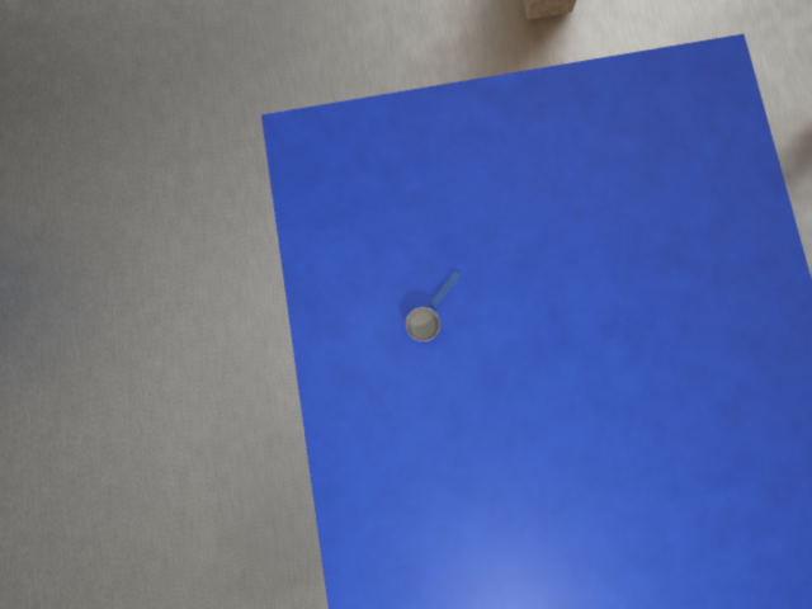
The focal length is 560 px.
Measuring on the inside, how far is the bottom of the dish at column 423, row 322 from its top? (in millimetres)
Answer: 26
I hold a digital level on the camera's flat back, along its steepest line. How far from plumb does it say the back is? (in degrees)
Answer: 82
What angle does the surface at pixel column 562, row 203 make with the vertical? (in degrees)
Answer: 90
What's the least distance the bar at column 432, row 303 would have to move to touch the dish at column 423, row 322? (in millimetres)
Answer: 11
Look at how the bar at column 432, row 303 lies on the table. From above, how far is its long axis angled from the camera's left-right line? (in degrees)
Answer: 52
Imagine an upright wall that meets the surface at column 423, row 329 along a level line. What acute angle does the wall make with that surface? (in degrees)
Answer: 89
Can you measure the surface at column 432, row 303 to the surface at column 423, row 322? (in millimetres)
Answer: 44
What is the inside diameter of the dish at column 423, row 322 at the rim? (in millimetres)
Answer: 68
